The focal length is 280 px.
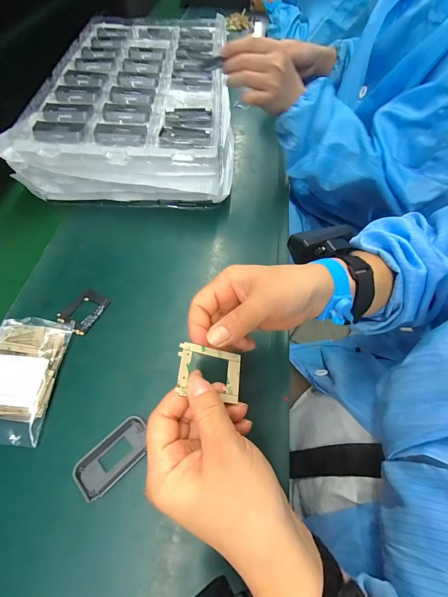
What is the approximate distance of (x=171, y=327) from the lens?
0.354 m

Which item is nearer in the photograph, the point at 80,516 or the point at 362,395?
the point at 80,516

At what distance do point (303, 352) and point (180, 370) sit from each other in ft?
1.108

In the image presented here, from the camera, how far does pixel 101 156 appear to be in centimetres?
38.5

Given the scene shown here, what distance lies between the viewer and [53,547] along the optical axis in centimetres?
24.0

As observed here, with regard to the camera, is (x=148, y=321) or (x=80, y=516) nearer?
(x=80, y=516)

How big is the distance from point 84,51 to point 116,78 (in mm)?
143

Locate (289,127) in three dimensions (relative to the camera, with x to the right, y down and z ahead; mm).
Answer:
(100, -262, 421)

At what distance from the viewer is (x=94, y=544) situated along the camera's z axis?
243mm

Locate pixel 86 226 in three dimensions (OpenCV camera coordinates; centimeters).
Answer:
(-22.0, -11.6, 43.6)

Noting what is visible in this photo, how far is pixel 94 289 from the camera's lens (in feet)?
1.226

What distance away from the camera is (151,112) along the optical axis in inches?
17.32

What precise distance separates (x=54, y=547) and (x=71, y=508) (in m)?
0.028

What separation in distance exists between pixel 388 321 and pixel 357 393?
0.392ft

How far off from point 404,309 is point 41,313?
0.417 meters

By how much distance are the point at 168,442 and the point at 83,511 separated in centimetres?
14.9

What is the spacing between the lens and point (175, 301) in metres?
0.374

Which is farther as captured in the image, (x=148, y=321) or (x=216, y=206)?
(x=216, y=206)

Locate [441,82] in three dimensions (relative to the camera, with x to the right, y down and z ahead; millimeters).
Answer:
(266, -265, 342)

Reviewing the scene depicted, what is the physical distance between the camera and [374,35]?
0.532m

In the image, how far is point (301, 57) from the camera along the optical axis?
57.2cm

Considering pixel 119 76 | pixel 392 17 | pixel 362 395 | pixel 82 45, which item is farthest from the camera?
pixel 82 45

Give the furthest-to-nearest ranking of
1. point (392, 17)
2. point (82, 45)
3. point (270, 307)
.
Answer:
point (82, 45) → point (392, 17) → point (270, 307)
